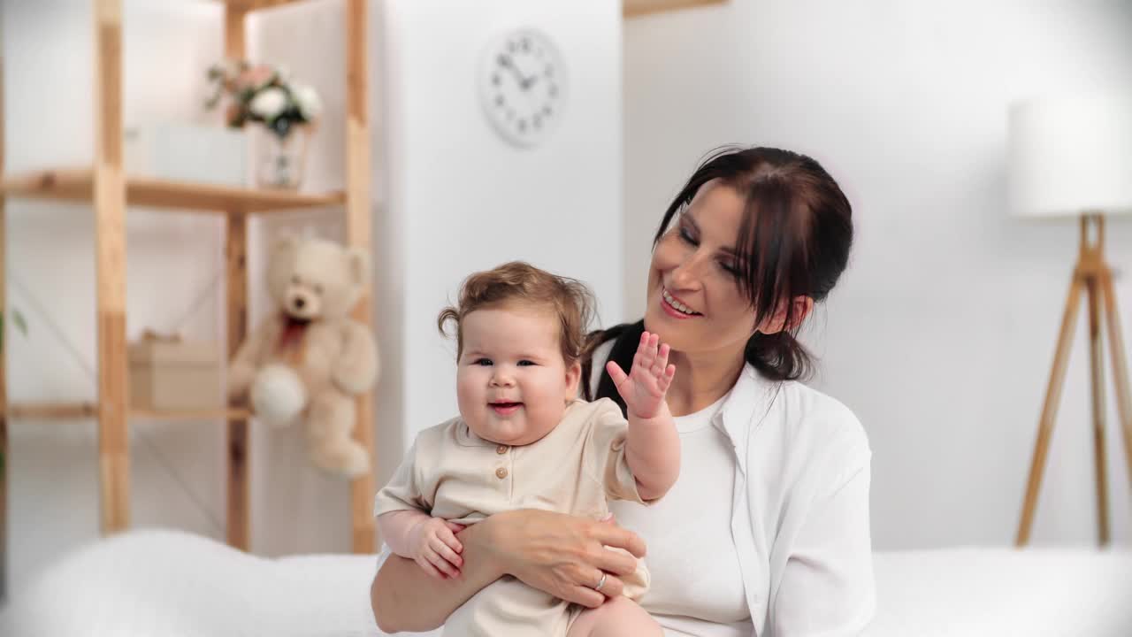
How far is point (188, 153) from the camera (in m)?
2.74
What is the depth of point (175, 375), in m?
2.74
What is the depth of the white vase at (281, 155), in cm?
289.9
